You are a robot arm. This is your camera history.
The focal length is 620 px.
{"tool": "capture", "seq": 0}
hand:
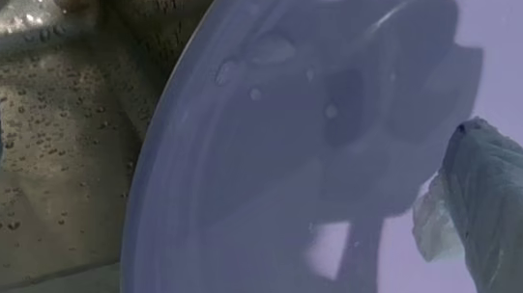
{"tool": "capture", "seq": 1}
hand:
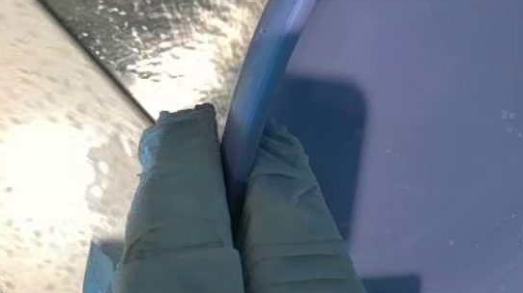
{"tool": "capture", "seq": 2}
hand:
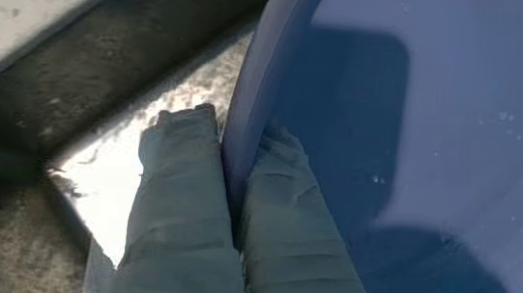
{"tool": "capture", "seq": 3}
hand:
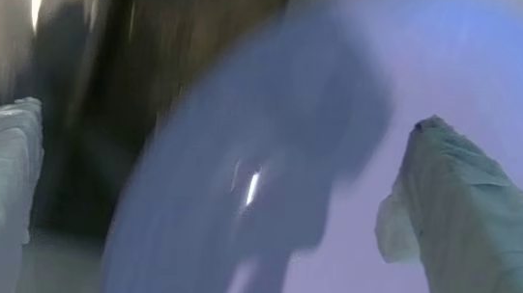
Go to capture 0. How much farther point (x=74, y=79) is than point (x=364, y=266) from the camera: 15 centimetres.
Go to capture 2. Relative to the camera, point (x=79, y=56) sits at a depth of 32 centimetres.
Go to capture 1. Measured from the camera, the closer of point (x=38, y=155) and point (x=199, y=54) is point (x=38, y=155).
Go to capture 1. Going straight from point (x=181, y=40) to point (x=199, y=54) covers 2 centimetres.
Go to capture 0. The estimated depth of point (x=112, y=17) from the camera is 33 centimetres.
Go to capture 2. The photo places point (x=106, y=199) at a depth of 49 centimetres.
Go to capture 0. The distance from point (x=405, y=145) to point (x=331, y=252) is 3 centimetres.
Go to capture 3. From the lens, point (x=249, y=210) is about 22 centimetres away.
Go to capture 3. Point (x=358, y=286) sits 24 centimetres from the camera.
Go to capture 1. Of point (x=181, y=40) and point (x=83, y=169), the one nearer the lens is point (x=83, y=169).
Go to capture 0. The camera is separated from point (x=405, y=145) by 17 centimetres.
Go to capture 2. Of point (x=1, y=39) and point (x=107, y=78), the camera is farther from point (x=107, y=78).
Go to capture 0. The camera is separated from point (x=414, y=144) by 17 centimetres.
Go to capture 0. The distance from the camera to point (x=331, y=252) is 17 centimetres.
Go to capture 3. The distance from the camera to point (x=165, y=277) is 21 centimetres.
